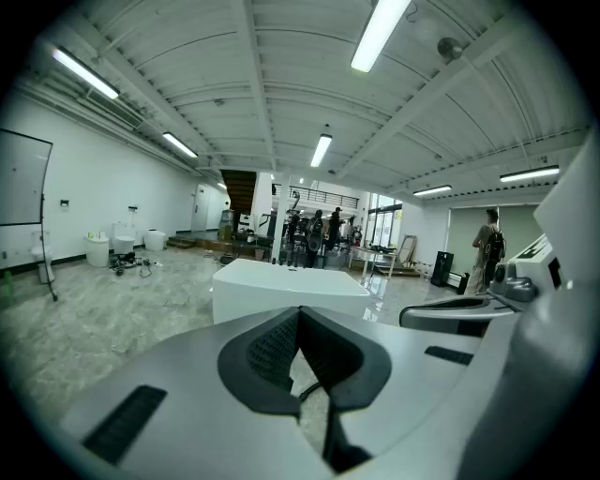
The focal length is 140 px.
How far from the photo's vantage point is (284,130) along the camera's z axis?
2.50 meters

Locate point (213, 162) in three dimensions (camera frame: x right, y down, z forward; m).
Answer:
(-2.912, -2.540, 4.048)

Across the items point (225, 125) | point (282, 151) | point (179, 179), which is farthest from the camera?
point (179, 179)

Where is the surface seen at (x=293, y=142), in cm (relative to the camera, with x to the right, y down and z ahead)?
(-13.2, -218.8, 288.8)

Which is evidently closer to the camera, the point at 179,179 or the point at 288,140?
the point at 288,140

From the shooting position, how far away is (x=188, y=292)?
1.66 meters

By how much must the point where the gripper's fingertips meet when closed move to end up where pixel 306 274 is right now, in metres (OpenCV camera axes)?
(0.069, 0.389, 1.583)

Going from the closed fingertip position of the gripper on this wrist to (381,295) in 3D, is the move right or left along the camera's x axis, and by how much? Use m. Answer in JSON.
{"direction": "right", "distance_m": 1.685}

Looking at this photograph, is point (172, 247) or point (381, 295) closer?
point (381, 295)

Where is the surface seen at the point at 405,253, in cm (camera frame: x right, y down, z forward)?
(460.2, 68.9, 535.6)

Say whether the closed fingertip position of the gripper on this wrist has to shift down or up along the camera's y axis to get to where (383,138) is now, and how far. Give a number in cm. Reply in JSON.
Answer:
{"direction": "up", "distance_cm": 175.4}

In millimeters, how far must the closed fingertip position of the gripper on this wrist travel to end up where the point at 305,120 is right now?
2957

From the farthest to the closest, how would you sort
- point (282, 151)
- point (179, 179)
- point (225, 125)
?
point (179, 179), point (282, 151), point (225, 125)

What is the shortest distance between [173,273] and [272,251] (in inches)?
106.07

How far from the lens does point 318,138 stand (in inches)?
103.42

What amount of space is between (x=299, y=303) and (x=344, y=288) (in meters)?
0.51

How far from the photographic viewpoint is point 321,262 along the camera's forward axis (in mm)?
4345

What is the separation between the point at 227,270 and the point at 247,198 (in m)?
4.97

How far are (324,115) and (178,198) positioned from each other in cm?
512.8

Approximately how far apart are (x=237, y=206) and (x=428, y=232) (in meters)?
8.02

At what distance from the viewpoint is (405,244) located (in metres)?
5.46

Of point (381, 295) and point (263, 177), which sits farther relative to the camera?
point (263, 177)

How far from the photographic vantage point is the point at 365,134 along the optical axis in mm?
2187

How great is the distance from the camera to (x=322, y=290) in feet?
4.14

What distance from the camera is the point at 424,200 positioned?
474.6 centimetres

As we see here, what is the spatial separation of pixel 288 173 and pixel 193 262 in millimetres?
3632

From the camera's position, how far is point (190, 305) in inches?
55.24
